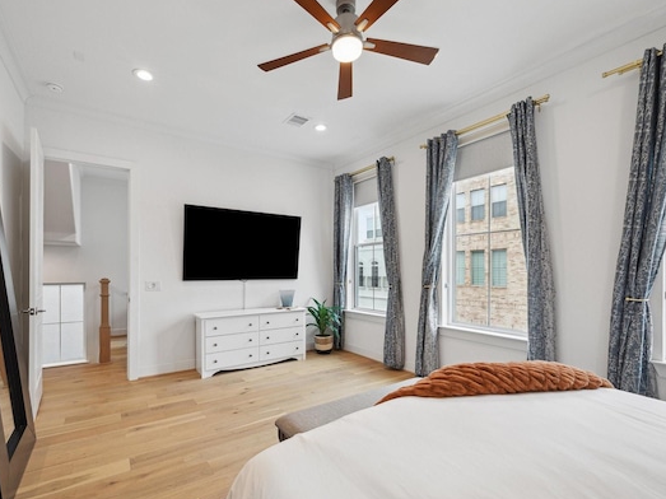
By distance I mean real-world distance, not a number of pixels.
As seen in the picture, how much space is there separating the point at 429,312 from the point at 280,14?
113 inches

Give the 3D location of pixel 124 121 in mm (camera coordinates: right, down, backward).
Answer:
(-2238, -1366, -3586)

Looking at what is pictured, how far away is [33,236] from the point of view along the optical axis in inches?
102

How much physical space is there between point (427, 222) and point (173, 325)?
10.0 ft

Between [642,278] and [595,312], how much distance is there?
0.41 meters

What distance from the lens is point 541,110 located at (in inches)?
113

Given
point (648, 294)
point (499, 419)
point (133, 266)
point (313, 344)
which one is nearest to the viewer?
point (499, 419)

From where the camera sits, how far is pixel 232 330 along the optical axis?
3855 mm

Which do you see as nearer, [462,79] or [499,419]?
[499,419]

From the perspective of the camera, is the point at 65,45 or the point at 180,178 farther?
the point at 180,178

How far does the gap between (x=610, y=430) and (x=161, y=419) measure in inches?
111

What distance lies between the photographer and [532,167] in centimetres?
280

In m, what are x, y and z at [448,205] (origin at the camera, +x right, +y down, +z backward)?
(1.19, -0.45, -3.58)

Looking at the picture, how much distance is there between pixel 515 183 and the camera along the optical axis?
305 centimetres

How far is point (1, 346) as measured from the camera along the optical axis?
202 centimetres

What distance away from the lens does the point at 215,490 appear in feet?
5.95

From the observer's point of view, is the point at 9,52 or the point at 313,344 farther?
the point at 313,344

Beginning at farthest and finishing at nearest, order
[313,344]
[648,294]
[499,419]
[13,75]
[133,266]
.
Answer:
[313,344], [133,266], [13,75], [648,294], [499,419]

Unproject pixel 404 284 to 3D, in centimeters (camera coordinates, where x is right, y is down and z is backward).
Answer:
(83, 42, -406)

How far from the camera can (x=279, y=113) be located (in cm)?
355

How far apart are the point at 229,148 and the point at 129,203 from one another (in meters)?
1.37

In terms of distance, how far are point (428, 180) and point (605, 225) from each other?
61.9 inches

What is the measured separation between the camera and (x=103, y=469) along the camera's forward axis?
1.96 meters
